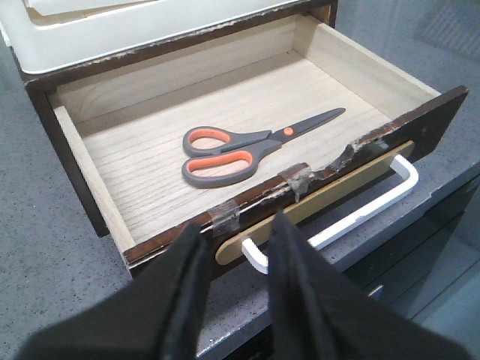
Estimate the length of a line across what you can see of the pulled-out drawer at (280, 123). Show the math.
True span ≈ 31.9 cm
Edge pixels: (86, 182), (420, 82)
Span in pixels = √((420 − 86)² + (182 − 82)²) = 349 px
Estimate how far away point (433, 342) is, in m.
0.061
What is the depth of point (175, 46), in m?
0.356
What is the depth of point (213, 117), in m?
0.408
